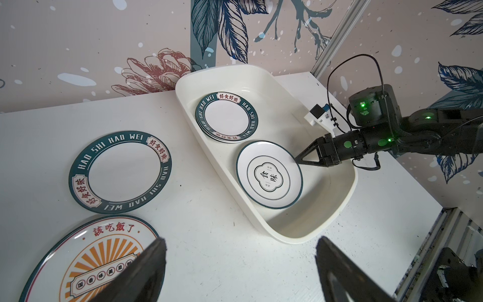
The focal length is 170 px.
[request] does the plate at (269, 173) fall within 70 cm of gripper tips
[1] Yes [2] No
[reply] 1
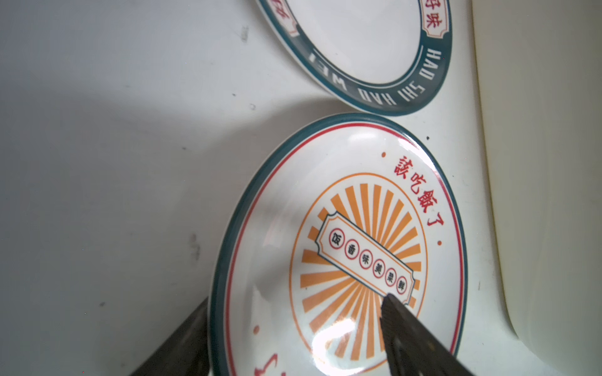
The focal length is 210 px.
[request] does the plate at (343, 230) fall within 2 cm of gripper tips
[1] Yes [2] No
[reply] 2
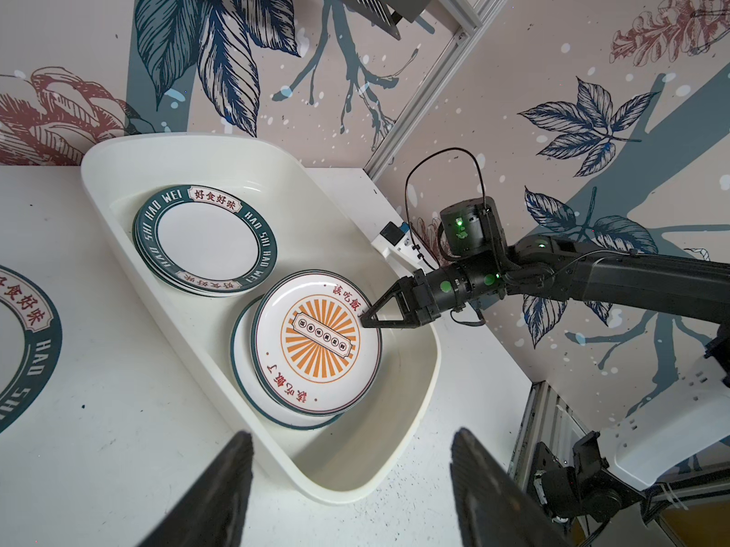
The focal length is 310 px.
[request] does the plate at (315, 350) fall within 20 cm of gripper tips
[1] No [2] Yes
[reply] 1
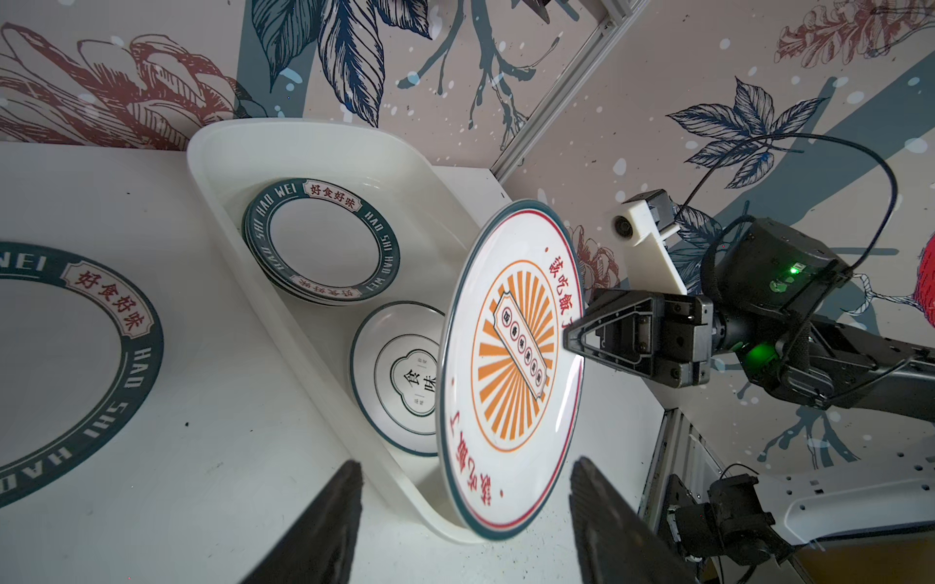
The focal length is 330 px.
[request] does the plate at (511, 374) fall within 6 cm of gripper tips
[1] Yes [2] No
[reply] 2
